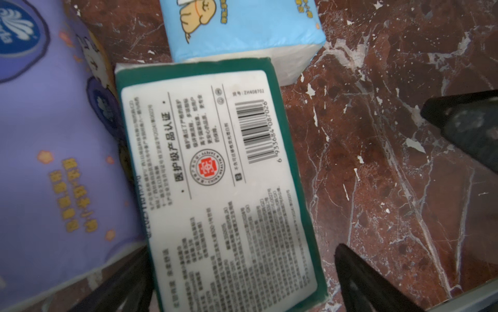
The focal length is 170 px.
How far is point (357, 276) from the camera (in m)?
0.075
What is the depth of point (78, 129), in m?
0.081
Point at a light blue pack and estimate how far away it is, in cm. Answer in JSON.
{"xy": [213, 29], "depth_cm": 9.7}
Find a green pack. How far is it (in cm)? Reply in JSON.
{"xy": [234, 248], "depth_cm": 8.6}
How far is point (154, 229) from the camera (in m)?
0.080
